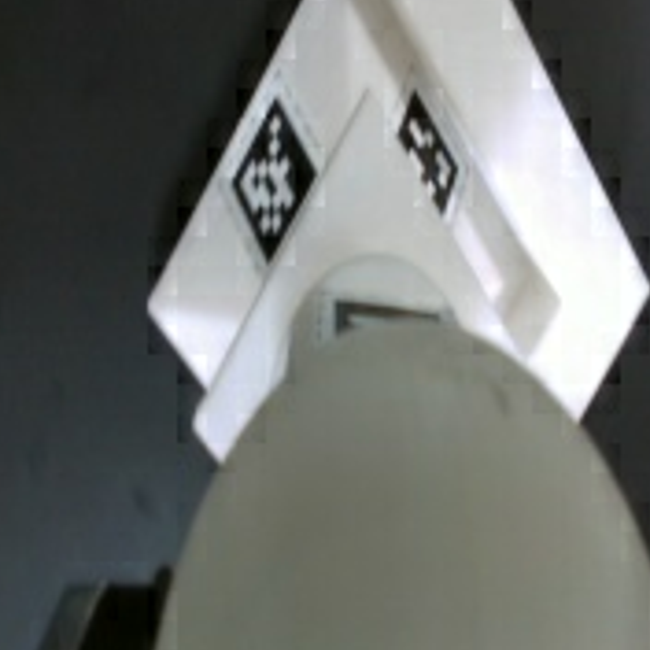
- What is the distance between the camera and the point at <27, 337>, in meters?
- About 0.189 m from the camera.
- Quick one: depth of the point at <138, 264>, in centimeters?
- Around 18.7 cm.
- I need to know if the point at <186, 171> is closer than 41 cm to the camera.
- Yes
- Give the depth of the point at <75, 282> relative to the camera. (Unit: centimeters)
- It's roughly 18.7 cm from the lens.
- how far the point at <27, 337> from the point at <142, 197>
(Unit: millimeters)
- Around 44 mm, point to point.
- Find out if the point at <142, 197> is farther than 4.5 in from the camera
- Yes
